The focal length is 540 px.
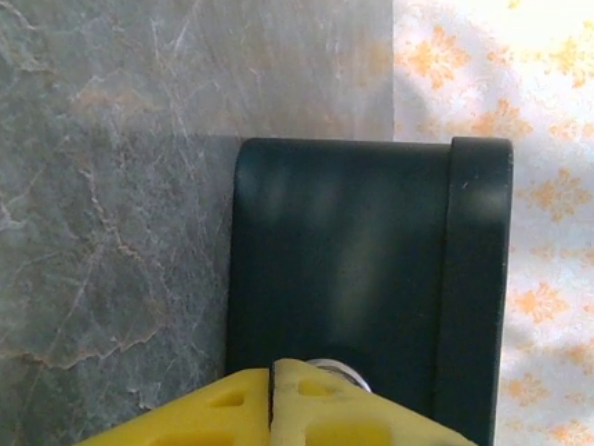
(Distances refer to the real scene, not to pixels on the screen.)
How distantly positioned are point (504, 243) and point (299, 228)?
0.174ft

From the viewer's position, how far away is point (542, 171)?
548mm

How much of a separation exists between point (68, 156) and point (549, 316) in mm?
652

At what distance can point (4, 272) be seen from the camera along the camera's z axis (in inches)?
3.08

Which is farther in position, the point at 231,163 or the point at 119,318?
the point at 231,163

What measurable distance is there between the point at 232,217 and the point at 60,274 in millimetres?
73

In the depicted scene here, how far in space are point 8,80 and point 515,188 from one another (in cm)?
55.7

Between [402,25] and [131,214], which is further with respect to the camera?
[402,25]

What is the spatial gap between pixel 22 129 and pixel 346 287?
0.094m

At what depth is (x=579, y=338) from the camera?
64.7 cm

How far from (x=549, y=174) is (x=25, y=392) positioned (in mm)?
553

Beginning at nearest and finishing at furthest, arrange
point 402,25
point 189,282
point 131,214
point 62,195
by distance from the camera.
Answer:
point 62,195, point 131,214, point 189,282, point 402,25

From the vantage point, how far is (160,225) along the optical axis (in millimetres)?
120

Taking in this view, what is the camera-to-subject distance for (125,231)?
0.350 ft

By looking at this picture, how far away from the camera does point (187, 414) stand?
0.074m

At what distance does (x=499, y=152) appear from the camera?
138mm

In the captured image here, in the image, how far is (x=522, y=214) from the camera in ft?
1.901

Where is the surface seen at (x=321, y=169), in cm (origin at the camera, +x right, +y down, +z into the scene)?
(0.7, -1.5, 15.1)

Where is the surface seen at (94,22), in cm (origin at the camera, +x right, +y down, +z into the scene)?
(-3.6, -3.5, 9.2)

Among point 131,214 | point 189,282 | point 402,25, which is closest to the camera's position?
point 131,214

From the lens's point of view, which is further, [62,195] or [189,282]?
[189,282]

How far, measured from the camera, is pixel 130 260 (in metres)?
0.110

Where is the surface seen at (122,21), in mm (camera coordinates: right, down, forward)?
(-33, -38, 99)
